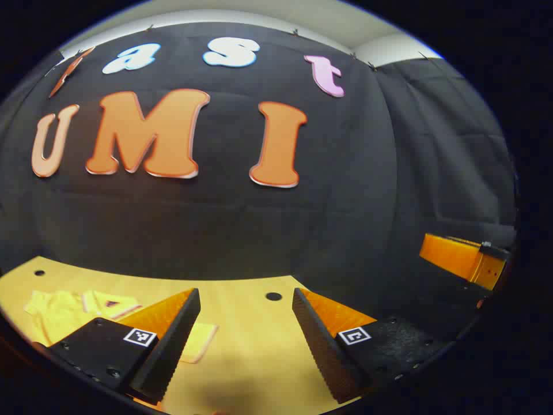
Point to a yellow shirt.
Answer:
[63,314]

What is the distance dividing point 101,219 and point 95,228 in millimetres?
51

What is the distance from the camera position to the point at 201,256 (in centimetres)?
53.7

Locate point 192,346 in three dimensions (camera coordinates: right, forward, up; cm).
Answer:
(-18.1, 28.6, -38.0)

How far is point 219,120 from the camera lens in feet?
1.573

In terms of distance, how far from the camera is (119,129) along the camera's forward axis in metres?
0.355

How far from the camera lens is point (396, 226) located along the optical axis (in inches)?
21.04

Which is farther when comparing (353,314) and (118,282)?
(118,282)

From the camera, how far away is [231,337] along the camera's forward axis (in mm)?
353

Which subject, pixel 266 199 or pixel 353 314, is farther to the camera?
pixel 266 199

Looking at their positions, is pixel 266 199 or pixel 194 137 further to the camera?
pixel 266 199

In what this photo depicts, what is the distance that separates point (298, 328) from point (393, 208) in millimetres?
509

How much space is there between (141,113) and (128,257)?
53.2 centimetres

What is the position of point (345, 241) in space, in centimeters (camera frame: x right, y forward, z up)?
(22.8, 56.6, -12.3)

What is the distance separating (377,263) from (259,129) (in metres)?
0.634

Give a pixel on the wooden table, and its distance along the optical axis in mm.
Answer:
(244, 346), 320 mm

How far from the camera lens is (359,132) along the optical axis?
21.08 inches

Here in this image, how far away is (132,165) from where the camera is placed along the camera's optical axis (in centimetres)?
39.7

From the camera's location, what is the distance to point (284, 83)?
515 millimetres
